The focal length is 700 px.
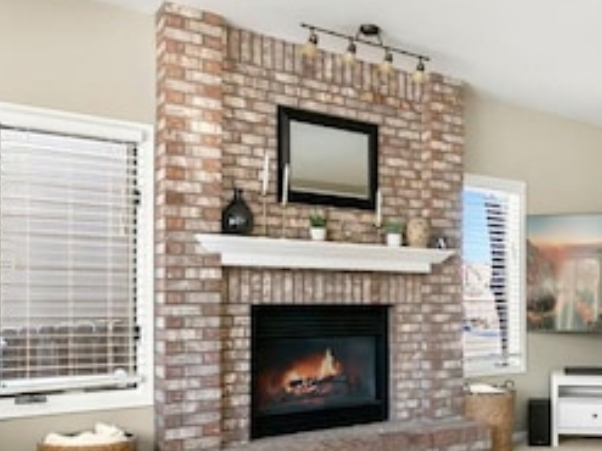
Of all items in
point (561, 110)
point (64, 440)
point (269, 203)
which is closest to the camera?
point (64, 440)

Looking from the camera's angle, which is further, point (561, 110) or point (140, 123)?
point (561, 110)

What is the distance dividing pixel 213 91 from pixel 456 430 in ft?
8.05

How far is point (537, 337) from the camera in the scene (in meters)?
5.41

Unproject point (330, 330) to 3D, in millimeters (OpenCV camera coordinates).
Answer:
(203, 685, 4583)

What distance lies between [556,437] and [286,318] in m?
2.30

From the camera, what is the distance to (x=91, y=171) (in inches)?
165

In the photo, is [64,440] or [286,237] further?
[286,237]

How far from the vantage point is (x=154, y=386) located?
13.5ft

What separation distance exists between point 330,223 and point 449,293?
994 mm

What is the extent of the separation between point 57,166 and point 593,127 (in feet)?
13.7

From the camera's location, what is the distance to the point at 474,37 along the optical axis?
4262mm

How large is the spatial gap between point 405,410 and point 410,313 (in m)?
0.67

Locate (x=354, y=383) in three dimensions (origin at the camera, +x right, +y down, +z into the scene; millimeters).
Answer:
(361, 1061, 4647)

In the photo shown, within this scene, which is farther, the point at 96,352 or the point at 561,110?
the point at 561,110

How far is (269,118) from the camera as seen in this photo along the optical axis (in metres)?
4.49

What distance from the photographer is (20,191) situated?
4019mm

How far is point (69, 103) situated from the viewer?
13.5 ft

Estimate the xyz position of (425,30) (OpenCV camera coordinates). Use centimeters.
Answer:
(75, -112, 423)

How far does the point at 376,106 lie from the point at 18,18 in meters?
1.98

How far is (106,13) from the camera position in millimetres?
4264

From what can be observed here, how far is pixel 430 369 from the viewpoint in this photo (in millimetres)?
4693

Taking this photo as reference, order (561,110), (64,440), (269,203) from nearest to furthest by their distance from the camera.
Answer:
(64,440), (269,203), (561,110)
